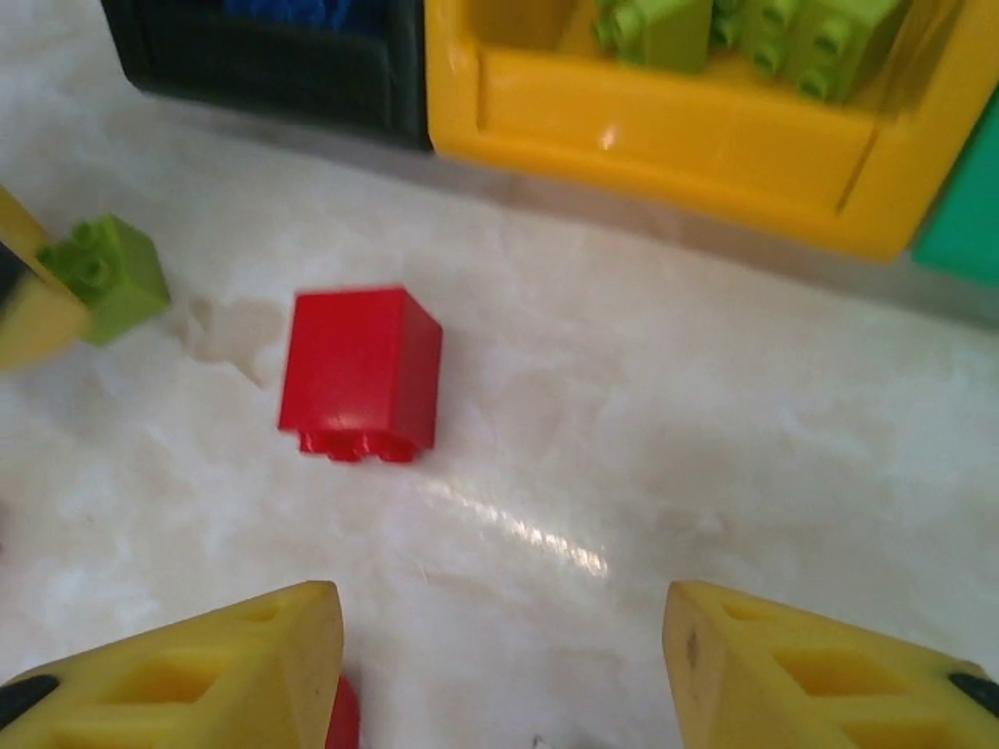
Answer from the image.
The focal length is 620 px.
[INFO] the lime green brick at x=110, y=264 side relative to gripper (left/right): left
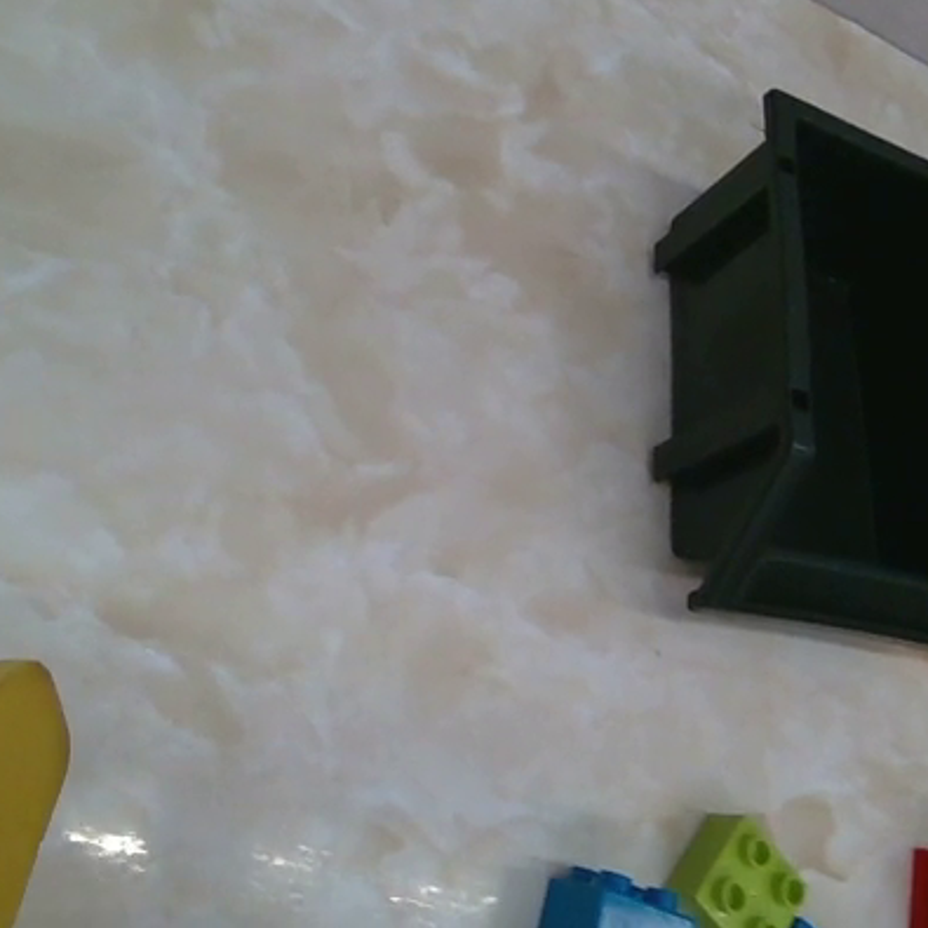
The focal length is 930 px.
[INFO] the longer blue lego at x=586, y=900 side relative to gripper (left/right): right
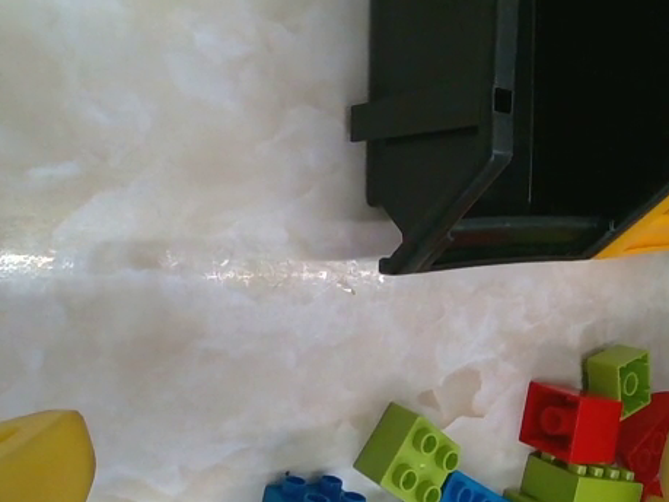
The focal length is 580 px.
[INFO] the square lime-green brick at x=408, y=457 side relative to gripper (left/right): right
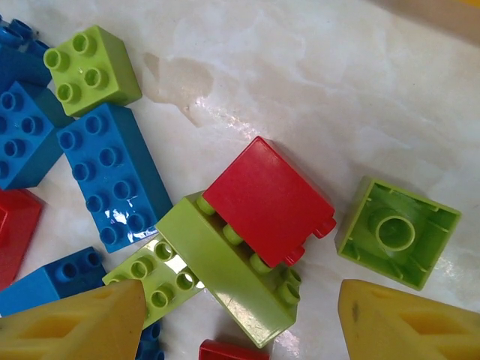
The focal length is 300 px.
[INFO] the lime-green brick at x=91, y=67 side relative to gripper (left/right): left
